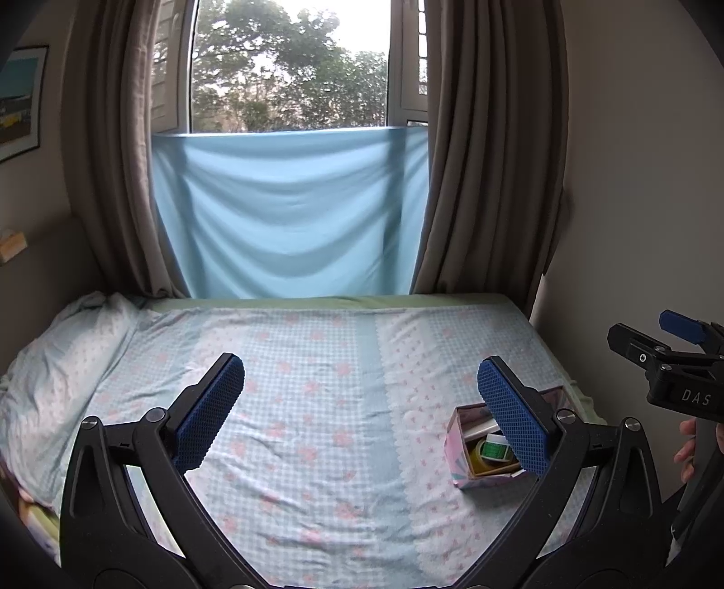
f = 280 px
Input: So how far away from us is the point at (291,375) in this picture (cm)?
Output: 73.0 centimeters
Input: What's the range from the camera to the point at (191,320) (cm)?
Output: 88.4 centimeters
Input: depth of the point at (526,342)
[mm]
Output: 826 millimeters
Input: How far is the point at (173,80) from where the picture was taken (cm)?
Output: 76.5 centimeters
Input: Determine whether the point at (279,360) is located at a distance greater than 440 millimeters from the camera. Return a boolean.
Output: true
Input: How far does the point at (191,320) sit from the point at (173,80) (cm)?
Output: 102.5 centimeters
